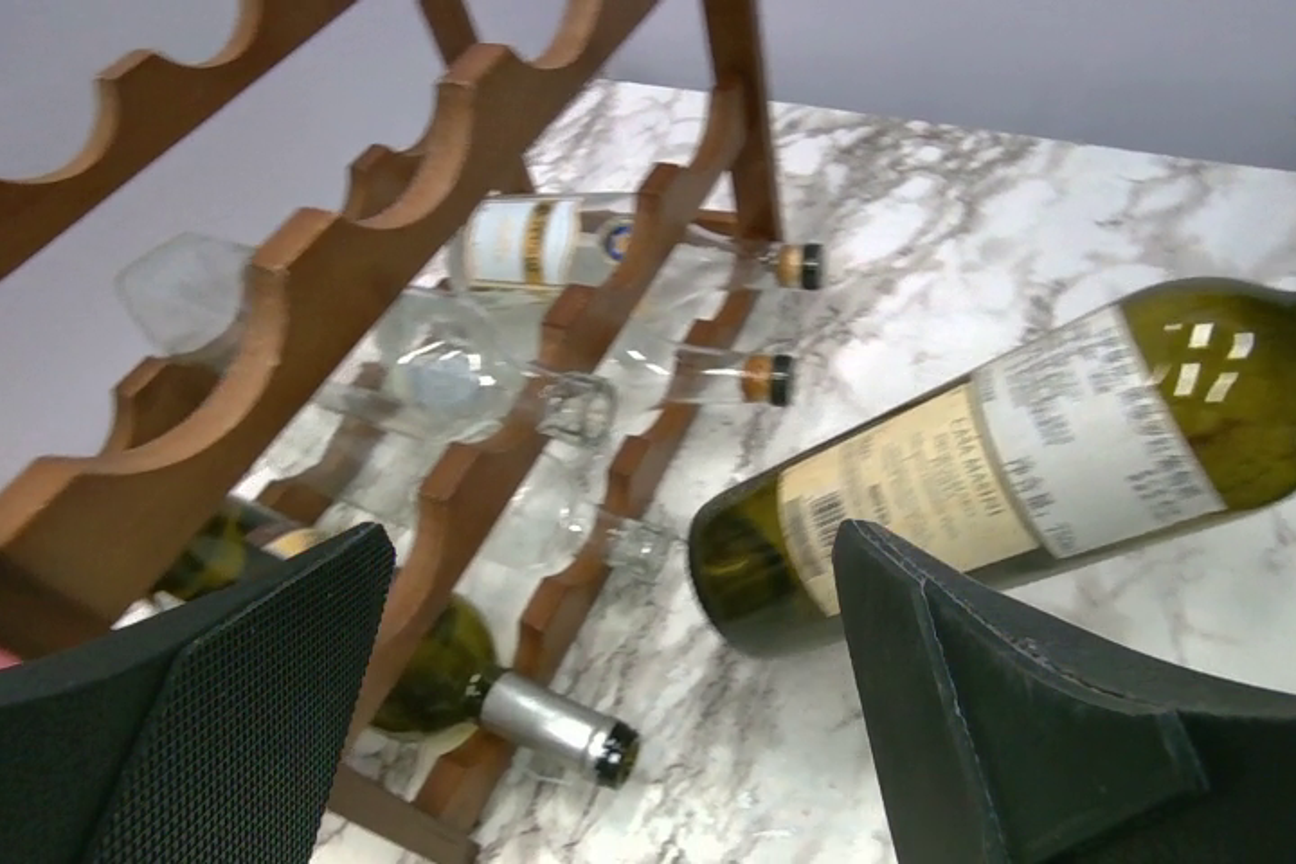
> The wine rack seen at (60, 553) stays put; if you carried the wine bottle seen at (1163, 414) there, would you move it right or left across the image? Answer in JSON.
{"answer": "left"}
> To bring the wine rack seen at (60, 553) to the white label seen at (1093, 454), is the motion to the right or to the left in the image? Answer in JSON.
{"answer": "right"}
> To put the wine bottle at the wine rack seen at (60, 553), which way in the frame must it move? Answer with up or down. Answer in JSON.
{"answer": "down"}
